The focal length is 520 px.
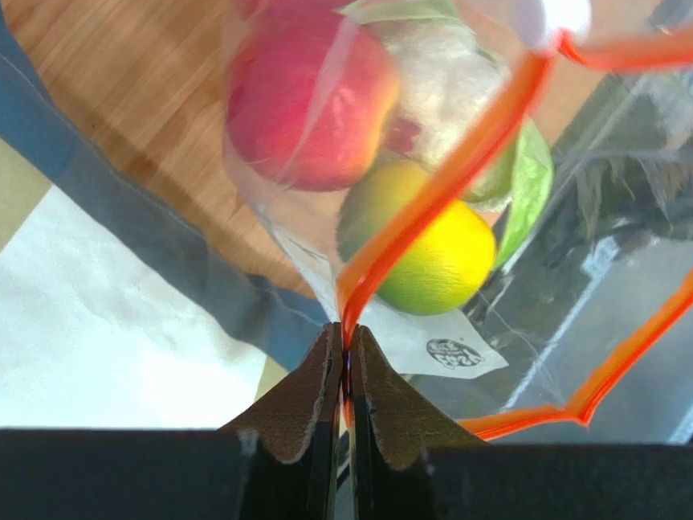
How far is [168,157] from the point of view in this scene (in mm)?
345

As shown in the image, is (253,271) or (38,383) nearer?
(38,383)

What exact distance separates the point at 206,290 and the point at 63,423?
91mm

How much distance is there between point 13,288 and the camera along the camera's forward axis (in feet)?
0.649

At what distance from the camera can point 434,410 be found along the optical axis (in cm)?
8.7

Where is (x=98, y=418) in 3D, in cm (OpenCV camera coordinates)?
(-10.4, 6.7, 21.7)

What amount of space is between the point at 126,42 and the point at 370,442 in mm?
325

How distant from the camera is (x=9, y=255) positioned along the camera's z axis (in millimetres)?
197

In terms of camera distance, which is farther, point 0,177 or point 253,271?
point 253,271

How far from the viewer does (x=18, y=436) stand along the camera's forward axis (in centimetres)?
3.3

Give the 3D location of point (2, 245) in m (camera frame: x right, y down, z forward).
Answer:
(-0.130, -0.005, 0.196)

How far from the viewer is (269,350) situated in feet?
0.964

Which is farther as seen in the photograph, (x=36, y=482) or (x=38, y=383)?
(x=38, y=383)

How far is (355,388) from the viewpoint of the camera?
100mm

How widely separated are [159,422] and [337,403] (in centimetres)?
17.0

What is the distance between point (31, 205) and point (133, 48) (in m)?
0.161

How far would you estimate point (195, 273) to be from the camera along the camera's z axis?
0.884 feet
